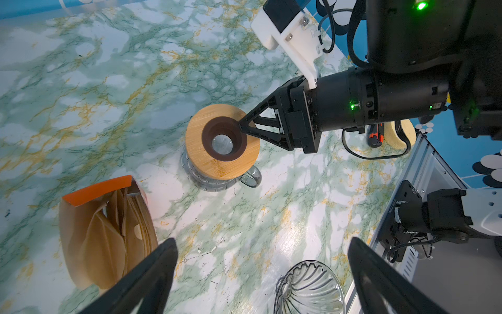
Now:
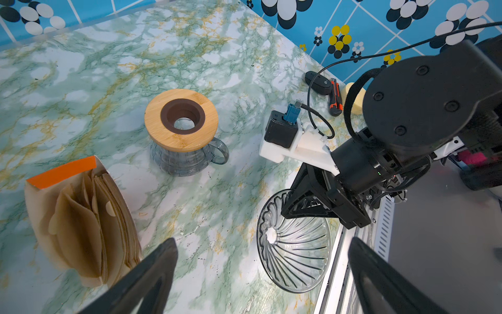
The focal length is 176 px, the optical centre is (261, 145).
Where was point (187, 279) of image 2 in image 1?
[197, 301]
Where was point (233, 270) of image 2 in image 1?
[243, 301]
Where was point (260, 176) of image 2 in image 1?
[285, 202]
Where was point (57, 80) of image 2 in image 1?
[100, 59]
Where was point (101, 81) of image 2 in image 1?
[141, 68]
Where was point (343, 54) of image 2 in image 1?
hidden
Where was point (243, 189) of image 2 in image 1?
[266, 214]
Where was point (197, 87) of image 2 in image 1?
[235, 89]
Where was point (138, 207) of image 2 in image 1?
[160, 215]
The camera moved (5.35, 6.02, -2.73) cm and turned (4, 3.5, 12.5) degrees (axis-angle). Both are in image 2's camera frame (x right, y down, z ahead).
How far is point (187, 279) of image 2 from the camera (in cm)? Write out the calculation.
Same point in image 1: (197, 301)
Lens distortion: small, but non-square pixels can throw off triangulation
Depth by eye ≈ 26.4 cm
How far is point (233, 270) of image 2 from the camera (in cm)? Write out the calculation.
Same point in image 1: (243, 301)
Lens distortion: small, but non-square pixels can throw off triangulation
Depth by eye ≈ 28.7 cm
